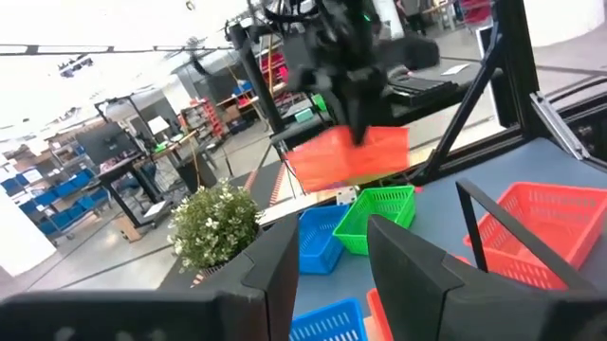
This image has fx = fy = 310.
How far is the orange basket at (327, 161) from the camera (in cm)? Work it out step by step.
Real size ≈ 6.3 cm
Edge pixels: (343, 126), (355, 177)
Size in the image = √((355 − 343)² + (177 − 126)²) = 52 px
Depth = focal length × real size ÷ size in the image = 310 × 6.3 ÷ 52 = 37.6 cm
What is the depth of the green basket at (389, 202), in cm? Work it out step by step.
Real size ≈ 16.6 cm
Edge pixels: (339, 239), (413, 191)
Size in the image = √((413 − 339)² + (239 − 191)²) = 88 px
Depth = focal length × real size ÷ size in the image = 310 × 16.6 ÷ 88 = 58.5 cm
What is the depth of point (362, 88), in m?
0.330
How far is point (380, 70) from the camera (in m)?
0.321
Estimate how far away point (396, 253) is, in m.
0.078
